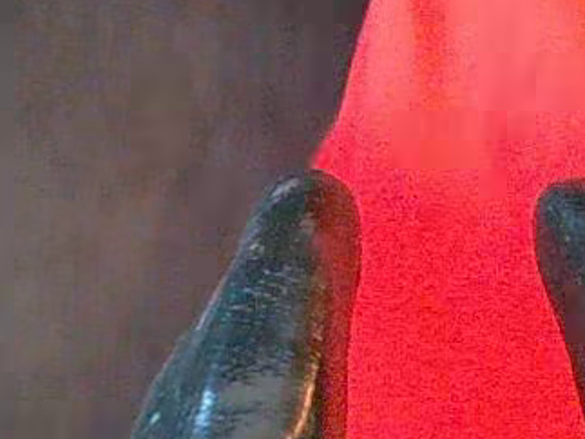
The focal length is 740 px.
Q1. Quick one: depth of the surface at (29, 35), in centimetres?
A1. around 36.9 centimetres

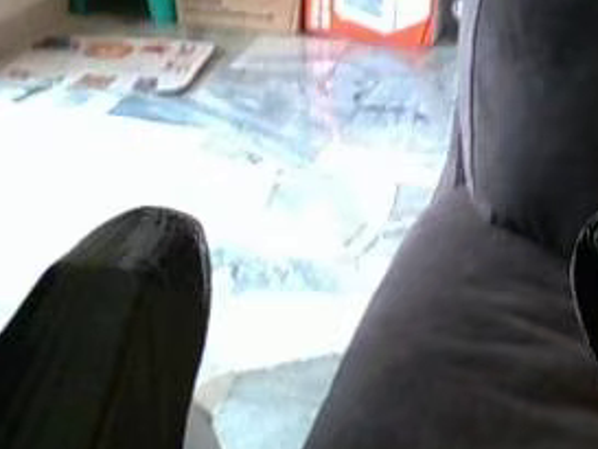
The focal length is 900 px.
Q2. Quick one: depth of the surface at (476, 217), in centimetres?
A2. around 61.0 centimetres

